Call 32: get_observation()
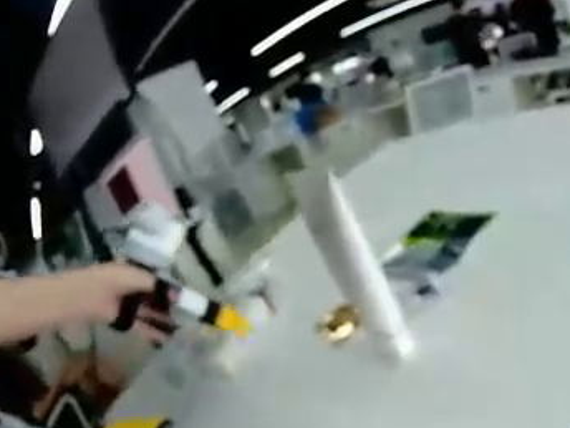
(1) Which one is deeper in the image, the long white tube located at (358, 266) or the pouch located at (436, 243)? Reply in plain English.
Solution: Farther: the pouch
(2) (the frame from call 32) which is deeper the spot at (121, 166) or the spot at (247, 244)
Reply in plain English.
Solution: the spot at (247, 244)
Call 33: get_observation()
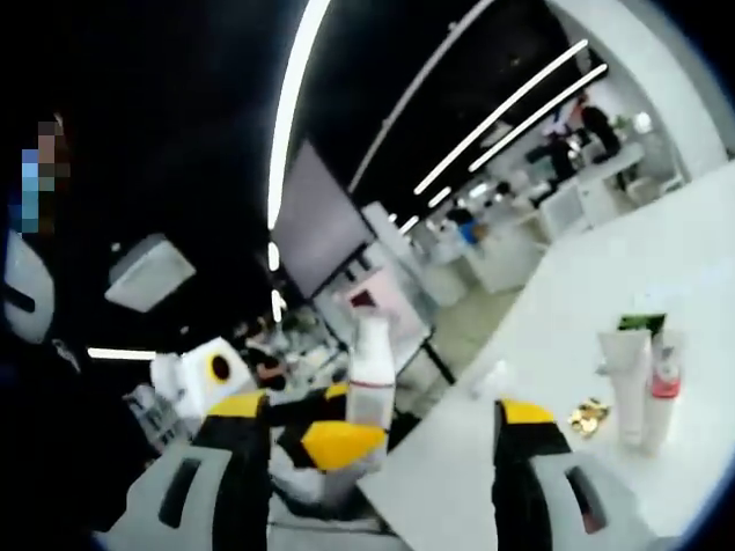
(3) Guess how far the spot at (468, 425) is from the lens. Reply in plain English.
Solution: It's roughly 39.8cm from the lens.
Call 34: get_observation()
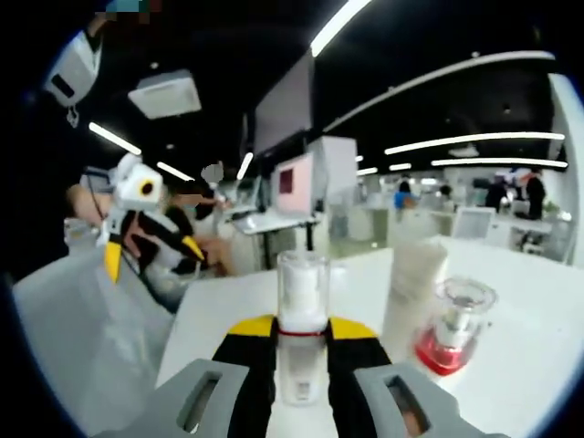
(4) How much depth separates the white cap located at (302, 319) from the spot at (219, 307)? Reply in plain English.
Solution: I'd say 26.8cm.
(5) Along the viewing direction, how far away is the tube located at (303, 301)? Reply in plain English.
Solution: Roughly 9.1cm.
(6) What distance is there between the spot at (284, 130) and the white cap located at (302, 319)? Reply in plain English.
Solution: Roughly 71.8cm.
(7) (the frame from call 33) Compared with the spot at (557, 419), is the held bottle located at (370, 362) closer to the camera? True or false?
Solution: true
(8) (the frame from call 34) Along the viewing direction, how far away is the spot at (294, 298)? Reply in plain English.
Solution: It's 9.1cm away.
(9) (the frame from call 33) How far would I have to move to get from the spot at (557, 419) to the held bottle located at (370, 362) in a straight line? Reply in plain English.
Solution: Around 36.1cm.
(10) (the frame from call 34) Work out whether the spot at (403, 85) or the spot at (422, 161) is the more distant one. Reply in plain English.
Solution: The spot at (422, 161) is more distant.
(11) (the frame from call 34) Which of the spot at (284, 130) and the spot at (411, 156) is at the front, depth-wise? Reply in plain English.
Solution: The spot at (284, 130) is closer.
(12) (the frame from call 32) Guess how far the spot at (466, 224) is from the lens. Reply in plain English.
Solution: Roughly 43.2cm from the viewpoint.
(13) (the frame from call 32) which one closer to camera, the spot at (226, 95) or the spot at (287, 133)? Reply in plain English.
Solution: The spot at (287, 133) is nearer.
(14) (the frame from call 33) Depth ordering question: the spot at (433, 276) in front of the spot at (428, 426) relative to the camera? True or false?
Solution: false
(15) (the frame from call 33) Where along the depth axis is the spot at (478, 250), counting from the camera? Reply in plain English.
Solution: About 267.9cm from the camera.
